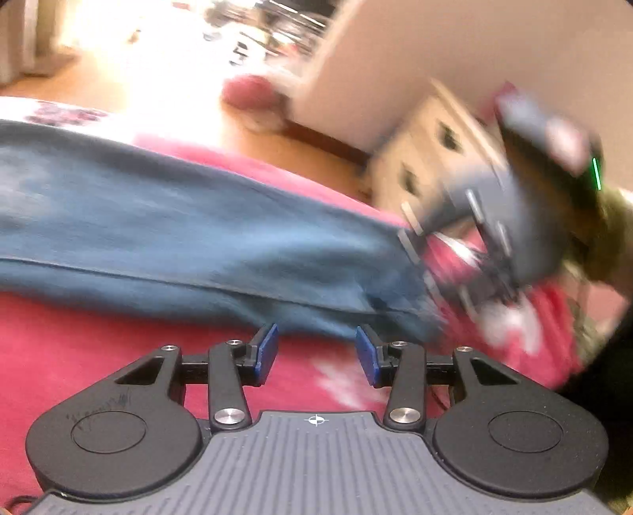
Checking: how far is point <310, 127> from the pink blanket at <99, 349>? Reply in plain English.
The distance separating point <310, 127> and the pink blanket at <99, 349> is roughly 115.0 centimeters.
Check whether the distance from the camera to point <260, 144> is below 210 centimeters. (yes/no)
yes
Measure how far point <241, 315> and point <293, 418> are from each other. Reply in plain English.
The distance of point <241, 315> from point <293, 418> is about 12.2 centimeters.
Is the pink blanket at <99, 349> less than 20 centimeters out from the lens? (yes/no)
yes
